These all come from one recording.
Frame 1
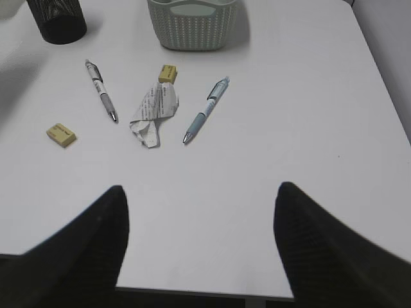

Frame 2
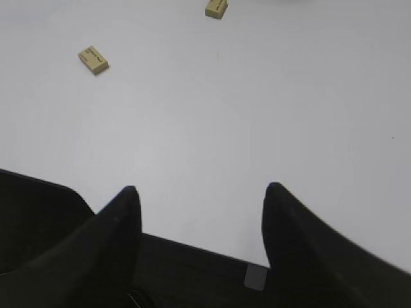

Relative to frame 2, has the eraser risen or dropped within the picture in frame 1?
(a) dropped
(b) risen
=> (a)
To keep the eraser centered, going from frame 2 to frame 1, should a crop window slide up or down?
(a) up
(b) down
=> (b)
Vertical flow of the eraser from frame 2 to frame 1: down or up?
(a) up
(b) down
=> (b)
